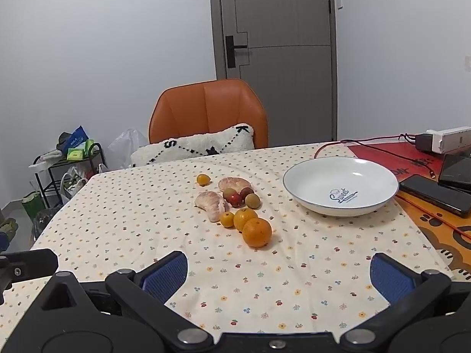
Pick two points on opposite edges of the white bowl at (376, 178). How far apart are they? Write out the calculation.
Physical size ≈ 20.0 cm
Edges: (282, 183), (397, 191)
Apparent size = √((397 - 282)² + (191 - 183)²) = 115 px
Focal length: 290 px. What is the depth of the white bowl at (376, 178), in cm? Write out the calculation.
Depth = focal length · physical size / apparent size = 290 · 20.0 / 115 = 50.4 cm
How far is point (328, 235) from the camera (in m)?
0.418
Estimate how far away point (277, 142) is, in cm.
220.0
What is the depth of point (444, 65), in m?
0.882
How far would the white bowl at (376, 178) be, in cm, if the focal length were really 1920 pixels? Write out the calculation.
Depth = focal length · physical size / apparent size = 1920 · 20.0 / 115 = 333.9 cm
